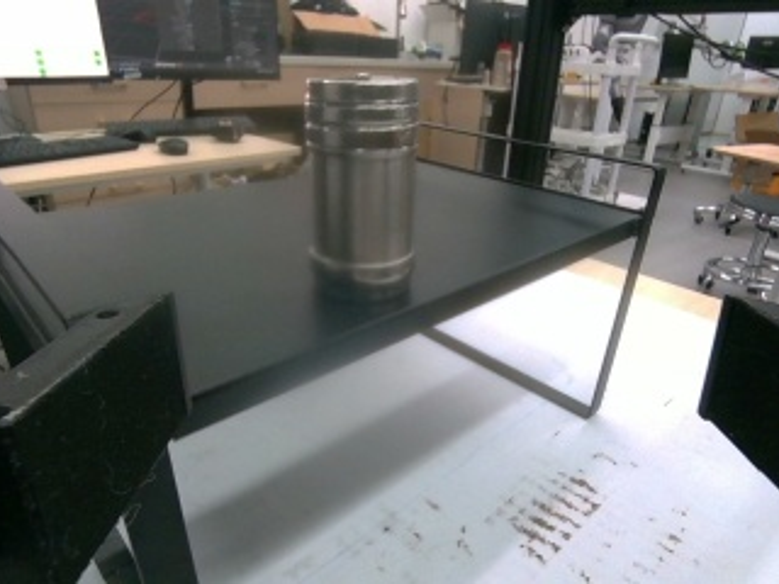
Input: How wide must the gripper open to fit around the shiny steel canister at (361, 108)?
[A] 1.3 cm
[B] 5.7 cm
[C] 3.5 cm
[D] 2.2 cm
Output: C
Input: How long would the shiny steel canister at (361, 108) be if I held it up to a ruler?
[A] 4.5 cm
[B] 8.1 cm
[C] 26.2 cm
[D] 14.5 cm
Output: B
